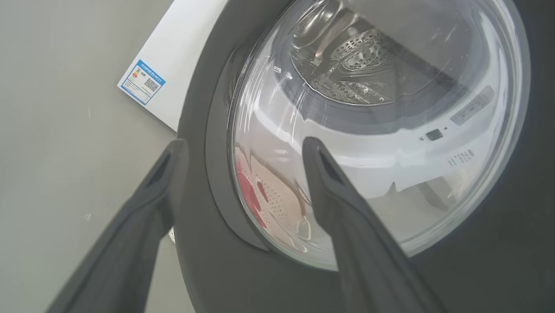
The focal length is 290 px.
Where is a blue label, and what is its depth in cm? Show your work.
Pixel: (142, 82)
Edge pixels: (129, 73), (154, 94)
Span in the image = √((154 - 129)² + (94 - 73)²) = 33 px
Real span ≈ 6.8 cm
Distance from the camera = focal length × real span / span in the image = 290 × 6.8 / 33 = 59.8 cm
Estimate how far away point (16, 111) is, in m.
0.52
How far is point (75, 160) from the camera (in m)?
0.55
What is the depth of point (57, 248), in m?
0.48
